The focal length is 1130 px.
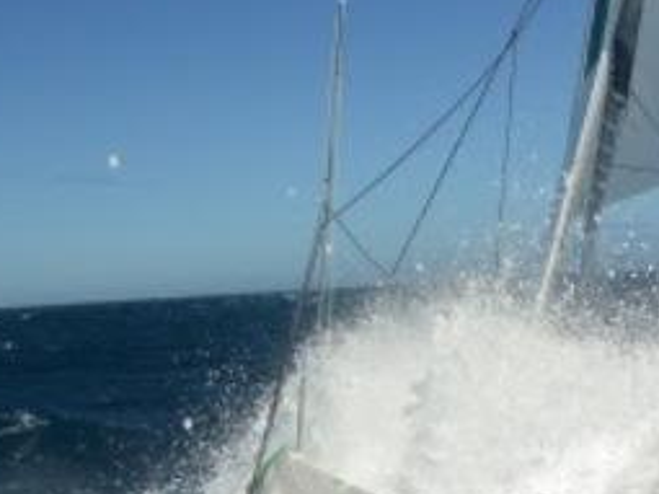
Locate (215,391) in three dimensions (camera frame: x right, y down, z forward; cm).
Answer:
(-267, 343, 2639)

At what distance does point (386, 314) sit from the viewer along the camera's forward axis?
13380mm

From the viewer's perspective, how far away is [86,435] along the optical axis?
1970 cm

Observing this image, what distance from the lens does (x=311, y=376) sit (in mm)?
10966

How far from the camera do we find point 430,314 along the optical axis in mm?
11823

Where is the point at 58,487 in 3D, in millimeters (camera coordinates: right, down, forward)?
(-3785, 3361, 15558)

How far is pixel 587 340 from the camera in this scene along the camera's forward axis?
25.1 ft

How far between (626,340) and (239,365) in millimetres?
26344

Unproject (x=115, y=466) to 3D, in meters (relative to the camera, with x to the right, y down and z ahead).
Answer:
(-3.26, 3.35, 16.96)

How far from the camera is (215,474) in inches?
492

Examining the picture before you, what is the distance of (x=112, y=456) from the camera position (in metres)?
17.9

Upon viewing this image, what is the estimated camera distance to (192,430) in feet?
65.5

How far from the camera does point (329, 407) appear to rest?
371 inches
